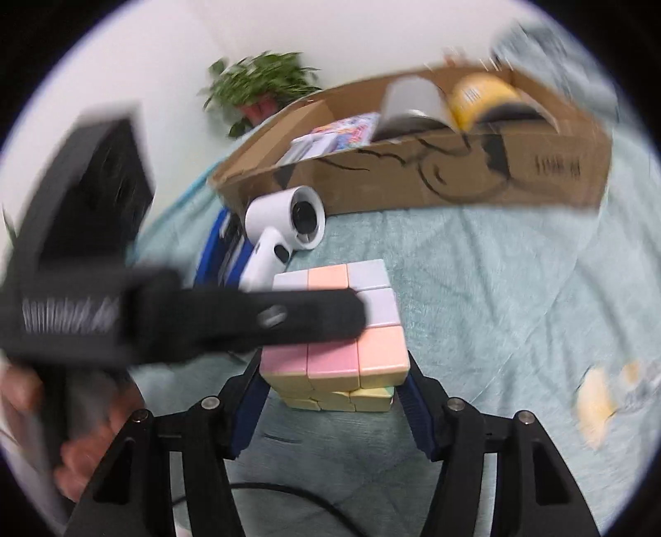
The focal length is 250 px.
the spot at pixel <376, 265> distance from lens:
124 mm.
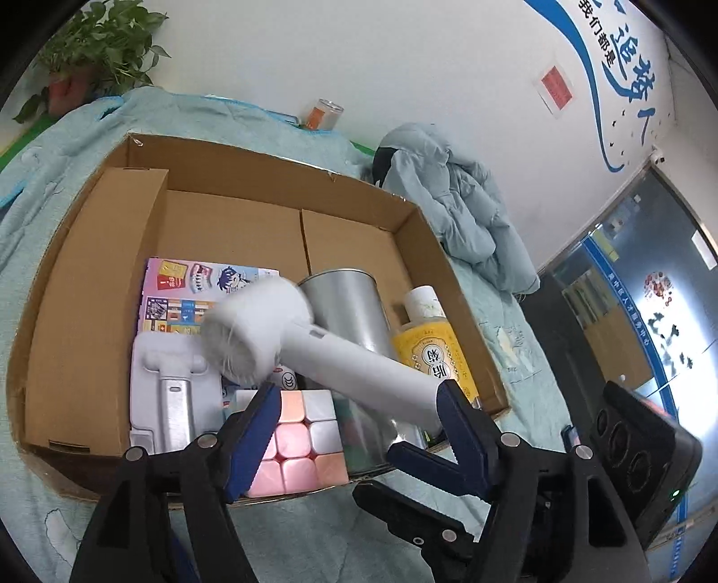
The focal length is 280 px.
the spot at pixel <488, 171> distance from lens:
533 mm.
